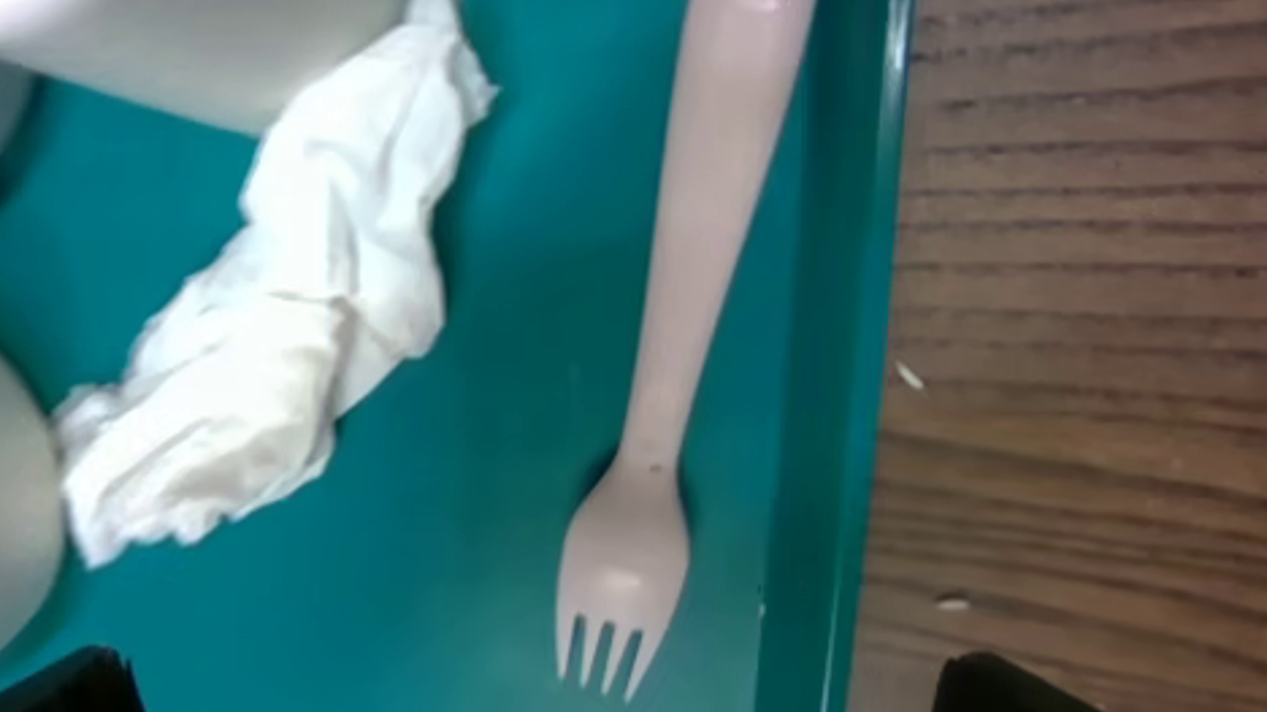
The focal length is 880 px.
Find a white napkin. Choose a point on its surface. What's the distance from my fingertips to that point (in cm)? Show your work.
Where the fingertips would meet: pixel (532, 698), depth ≈ 9.5 cm
White napkin: pixel (299, 320), depth ≈ 17.9 cm
Ahead = object depth − fingertip depth = 17.9 − 9.5 = 8.4 cm
Right of the fingertips ≈ -4.8 cm
Down from the fingertips ≈ -4.6 cm
Straight-line distance = √(ahead² + right² + down²) = √(8.4² + (-4.8)² + (-4.6)²) = 10.7 cm
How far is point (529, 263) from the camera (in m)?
0.180
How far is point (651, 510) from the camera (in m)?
0.177
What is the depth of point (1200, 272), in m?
0.155
